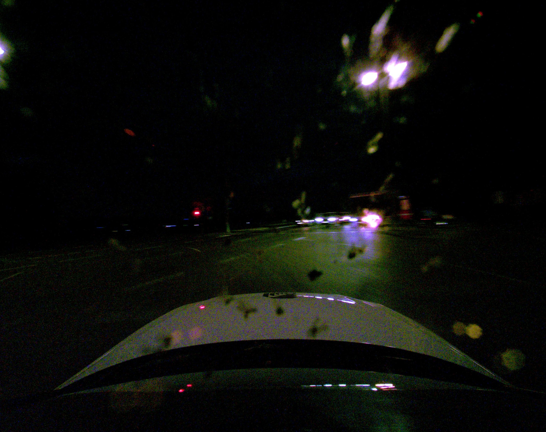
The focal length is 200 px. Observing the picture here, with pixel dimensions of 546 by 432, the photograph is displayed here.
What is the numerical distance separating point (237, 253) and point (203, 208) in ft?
45.2

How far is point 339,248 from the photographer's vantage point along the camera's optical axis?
8.80m

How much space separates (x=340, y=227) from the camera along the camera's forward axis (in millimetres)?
21098

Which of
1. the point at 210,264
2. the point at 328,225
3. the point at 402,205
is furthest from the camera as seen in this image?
the point at 402,205

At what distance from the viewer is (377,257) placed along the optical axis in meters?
6.62

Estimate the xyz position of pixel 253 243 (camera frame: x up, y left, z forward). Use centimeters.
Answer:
(-166, 135, 1210)

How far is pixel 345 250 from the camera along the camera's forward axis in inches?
321

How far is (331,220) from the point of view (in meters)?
23.1

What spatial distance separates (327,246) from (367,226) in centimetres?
1230

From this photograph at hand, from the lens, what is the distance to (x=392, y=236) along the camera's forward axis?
11753mm

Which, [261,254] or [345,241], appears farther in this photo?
[345,241]

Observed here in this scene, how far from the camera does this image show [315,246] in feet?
31.9

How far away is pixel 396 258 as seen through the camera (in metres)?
6.49

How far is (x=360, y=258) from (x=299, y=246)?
145 inches

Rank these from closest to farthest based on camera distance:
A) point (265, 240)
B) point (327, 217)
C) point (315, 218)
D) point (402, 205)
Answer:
point (265, 240), point (327, 217), point (315, 218), point (402, 205)

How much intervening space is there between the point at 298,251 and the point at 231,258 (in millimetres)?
2767

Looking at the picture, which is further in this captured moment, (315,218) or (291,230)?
(315,218)

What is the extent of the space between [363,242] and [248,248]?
5734mm

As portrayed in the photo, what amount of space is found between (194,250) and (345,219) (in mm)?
23530

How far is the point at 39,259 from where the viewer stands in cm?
980

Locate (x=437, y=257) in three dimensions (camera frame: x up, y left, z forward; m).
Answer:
(-1.29, -4.96, 6.31)

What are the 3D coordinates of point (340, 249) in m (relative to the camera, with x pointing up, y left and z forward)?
(-1.43, -2.65, 8.45)
